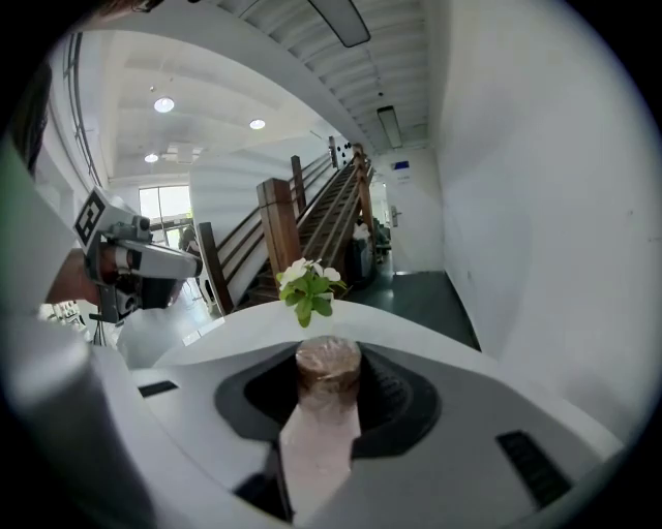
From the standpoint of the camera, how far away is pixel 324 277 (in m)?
0.26

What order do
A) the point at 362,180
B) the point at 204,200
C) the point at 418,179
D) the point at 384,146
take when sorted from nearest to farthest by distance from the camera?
the point at 204,200 < the point at 418,179 < the point at 362,180 < the point at 384,146

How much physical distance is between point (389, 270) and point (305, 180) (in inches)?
106.33

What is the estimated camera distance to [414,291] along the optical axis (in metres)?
1.94

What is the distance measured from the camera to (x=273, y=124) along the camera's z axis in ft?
14.05

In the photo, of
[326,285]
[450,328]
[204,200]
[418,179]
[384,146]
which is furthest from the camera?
[384,146]

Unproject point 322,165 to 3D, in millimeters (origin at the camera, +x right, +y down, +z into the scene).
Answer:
(-279, -2718, 3887)

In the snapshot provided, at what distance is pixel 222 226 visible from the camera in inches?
72.70

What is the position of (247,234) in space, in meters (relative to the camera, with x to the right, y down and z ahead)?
(-1.278, -0.455, 2.169)

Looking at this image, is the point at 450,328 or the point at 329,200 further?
the point at 329,200

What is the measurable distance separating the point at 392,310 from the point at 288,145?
3.77 metres

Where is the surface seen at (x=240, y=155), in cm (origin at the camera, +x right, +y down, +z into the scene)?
(-146.7, -173.9, 198.4)

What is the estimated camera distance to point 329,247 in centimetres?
163.3

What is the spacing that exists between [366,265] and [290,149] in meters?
3.03

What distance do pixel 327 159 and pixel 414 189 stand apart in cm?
318.3

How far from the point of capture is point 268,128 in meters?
4.41

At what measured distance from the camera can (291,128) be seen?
473.5 cm

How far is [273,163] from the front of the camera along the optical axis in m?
2.59

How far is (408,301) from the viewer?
1768 mm

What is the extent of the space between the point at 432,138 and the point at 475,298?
7.779 feet

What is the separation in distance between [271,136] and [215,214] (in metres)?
5.29

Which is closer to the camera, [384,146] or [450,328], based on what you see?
[450,328]

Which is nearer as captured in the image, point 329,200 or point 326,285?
point 326,285
